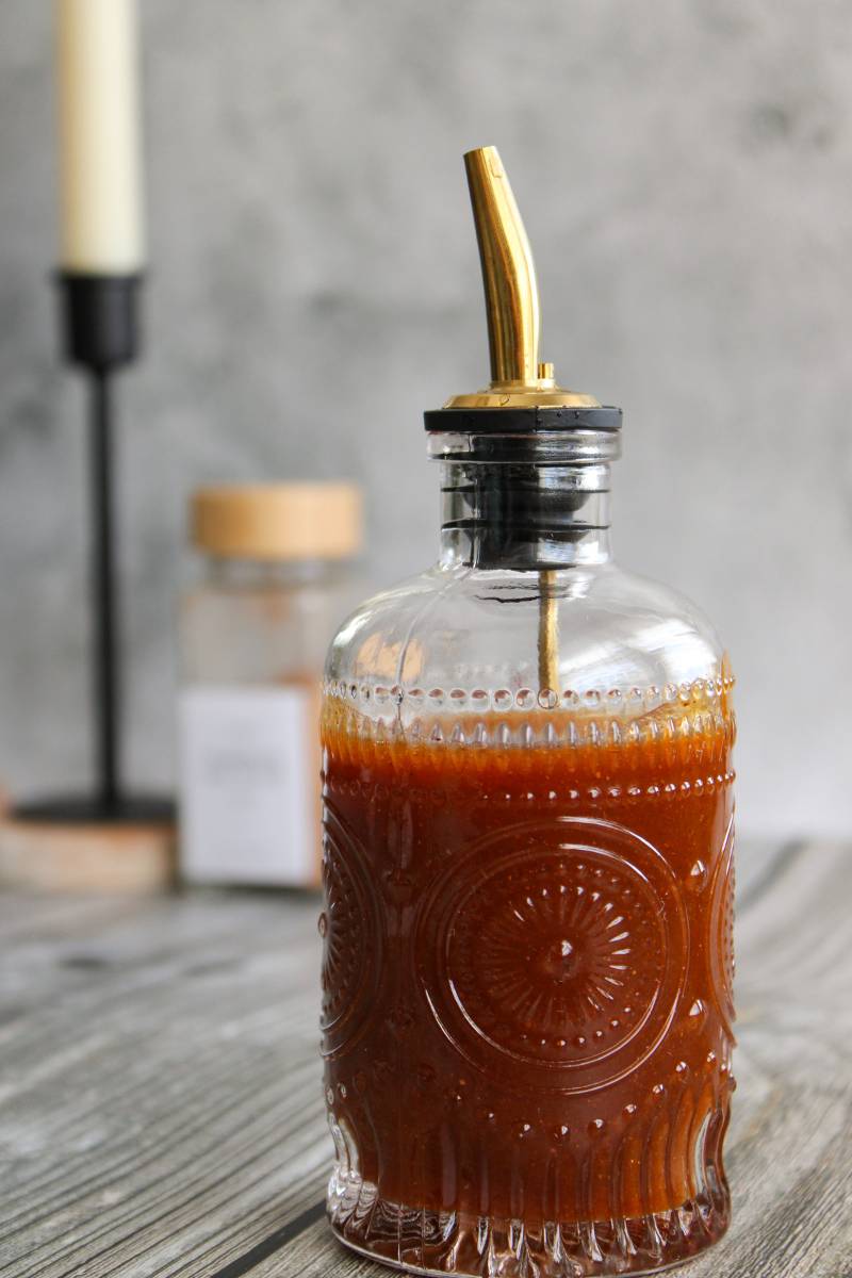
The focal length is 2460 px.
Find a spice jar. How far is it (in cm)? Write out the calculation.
Position in the image: (260, 675)
Edges: (236, 882), (282, 484)
Size in the image = √((282 − 236)² + (882 − 484)²) = 401 px
Physical size ≈ 10.8 cm
Depth = focal length × physical size ÷ size in the image = 2460 × 10.8 ÷ 401 = 66.3 cm
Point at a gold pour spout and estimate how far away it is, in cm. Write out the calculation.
Position in the image: (510, 298)
Edges: (485, 147), (527, 405)
Size in the image = √((527 − 485)² + (405 − 147)²) = 261 px
Physical size ≈ 4.7 cm
Depth = focal length × physical size ÷ size in the image = 2460 × 4.7 ÷ 261 = 44.3 cm
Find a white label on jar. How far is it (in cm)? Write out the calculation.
Position in the image: (247, 785)
Edges: (244, 688), (251, 882)
Size in the image = √((251 − 244)² + (882 − 688)²) = 194 px
Physical size ≈ 5.2 cm
Depth = focal length × physical size ÷ size in the image = 2460 × 5.2 ÷ 194 = 65.9 cm
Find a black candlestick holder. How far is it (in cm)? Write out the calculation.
Position in the image: (102, 357)
Edges: (98, 276), (102, 820)
Size in the image = √((102 − 98)² + (820 − 276)²) = 544 px
Physical size ≈ 15.4 cm
Depth = focal length × physical size ÷ size in the image = 2460 × 15.4 ÷ 544 = 69.6 cm
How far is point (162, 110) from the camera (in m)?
0.742
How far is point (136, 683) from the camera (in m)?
0.770
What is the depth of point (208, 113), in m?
0.737
